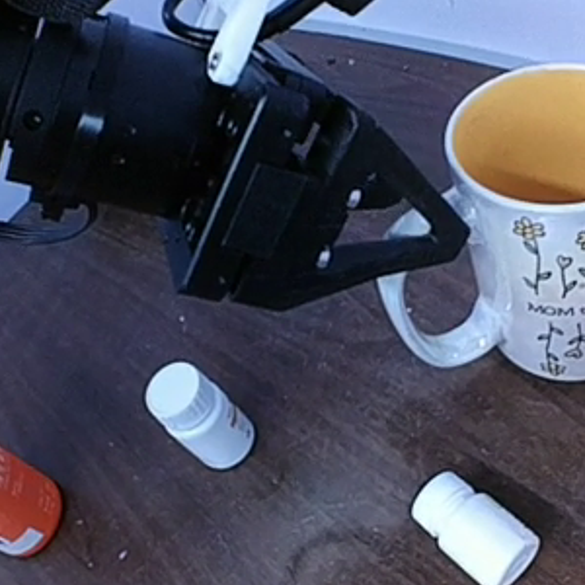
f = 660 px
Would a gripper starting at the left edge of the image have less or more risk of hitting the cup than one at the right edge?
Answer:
less
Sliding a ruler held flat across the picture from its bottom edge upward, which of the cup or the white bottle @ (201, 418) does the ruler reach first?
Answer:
the white bottle
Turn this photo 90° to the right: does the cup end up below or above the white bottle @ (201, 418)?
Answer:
below
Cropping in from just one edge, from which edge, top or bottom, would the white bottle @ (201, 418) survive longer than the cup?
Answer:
top
